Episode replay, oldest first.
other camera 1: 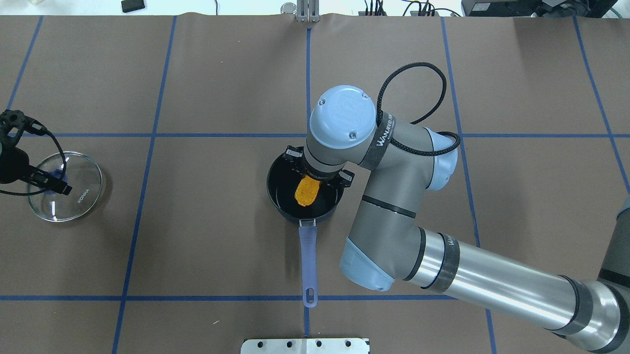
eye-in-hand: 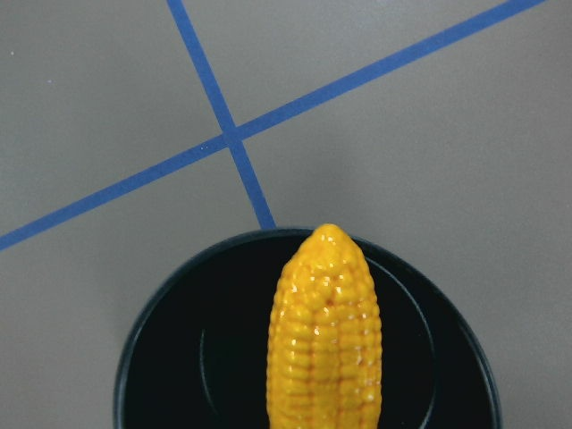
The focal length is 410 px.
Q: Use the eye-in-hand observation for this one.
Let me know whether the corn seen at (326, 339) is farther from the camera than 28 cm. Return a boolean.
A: False
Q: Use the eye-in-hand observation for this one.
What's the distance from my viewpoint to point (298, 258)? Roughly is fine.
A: 15 cm
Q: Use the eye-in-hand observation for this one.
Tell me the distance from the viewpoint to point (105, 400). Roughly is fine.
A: 29 cm
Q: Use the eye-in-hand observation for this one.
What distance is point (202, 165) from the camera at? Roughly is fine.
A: 28 cm
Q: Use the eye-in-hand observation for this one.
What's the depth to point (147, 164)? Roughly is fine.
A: 29 cm
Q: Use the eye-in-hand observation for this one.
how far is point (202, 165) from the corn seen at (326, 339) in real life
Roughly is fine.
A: 18 cm
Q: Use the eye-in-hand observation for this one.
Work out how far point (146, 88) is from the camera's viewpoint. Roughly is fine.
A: 29 cm
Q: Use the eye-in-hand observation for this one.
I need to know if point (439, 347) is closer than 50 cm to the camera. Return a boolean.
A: True
